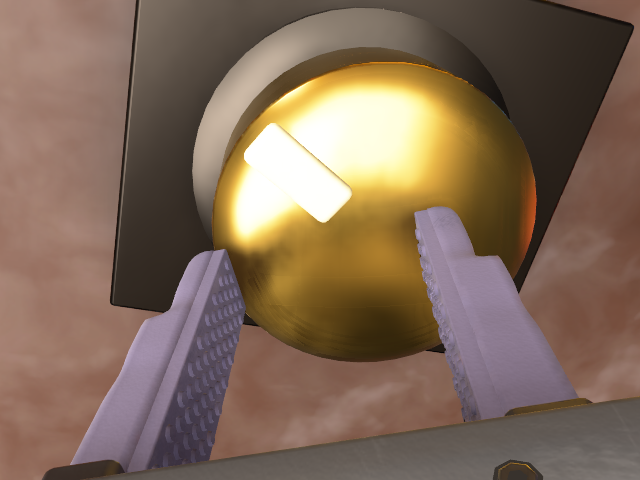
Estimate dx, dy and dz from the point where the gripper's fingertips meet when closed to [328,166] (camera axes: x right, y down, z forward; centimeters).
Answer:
(0.0, -2.4, -1.3)

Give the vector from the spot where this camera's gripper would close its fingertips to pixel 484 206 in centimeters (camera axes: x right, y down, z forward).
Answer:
(4.2, -1.5, -0.4)

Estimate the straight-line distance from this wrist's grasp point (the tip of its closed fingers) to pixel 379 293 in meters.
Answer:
0.018

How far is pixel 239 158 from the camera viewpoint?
0.470ft

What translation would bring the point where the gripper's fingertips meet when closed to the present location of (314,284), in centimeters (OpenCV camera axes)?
(-0.3, 0.6, 0.2)

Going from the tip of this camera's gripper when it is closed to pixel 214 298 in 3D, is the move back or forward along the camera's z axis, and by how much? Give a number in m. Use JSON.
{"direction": "back", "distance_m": 0.021}

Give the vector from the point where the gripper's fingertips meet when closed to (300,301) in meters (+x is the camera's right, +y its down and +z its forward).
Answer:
(-0.007, 0.011, 0.004)

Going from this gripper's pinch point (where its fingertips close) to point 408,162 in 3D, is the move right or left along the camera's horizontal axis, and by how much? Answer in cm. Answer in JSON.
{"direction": "right", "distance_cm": 2.1}

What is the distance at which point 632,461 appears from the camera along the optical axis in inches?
2.14

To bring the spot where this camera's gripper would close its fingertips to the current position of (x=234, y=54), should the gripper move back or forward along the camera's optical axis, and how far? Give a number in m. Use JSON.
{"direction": "forward", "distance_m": 0.026}

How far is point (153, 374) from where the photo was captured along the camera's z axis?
10.6cm

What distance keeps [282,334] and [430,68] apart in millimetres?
85

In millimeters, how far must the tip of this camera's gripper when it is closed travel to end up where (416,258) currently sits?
25

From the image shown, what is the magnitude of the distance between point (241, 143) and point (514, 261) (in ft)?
0.275

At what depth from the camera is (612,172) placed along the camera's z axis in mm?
263

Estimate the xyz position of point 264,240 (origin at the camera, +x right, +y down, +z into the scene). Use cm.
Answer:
(-1.5, 0.0, 14.7)

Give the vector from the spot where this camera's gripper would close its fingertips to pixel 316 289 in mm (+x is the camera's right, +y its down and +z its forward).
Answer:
(-3, 8, 2)

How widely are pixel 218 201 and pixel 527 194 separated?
8.4 cm

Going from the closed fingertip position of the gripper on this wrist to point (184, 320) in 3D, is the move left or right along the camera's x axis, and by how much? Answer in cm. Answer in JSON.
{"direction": "left", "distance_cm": 3.1}

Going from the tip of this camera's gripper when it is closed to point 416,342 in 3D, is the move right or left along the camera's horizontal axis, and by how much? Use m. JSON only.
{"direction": "right", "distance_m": 0.027}
